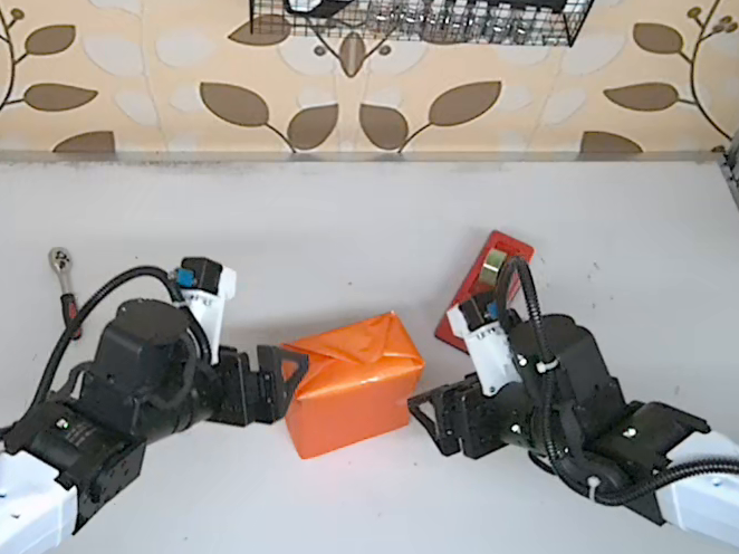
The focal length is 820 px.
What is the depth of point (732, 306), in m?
1.067
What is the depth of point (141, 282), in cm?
75.2
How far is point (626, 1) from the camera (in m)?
1.056
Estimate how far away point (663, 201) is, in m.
1.185
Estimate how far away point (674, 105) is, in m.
1.194
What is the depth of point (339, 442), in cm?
93.6
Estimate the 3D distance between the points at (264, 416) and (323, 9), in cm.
44.4
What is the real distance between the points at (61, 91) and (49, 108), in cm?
4.6
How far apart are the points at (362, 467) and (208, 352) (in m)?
0.325
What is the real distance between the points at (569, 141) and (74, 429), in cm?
89.7
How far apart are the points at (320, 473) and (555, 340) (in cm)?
36.6
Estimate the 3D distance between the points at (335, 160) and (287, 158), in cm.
7.4
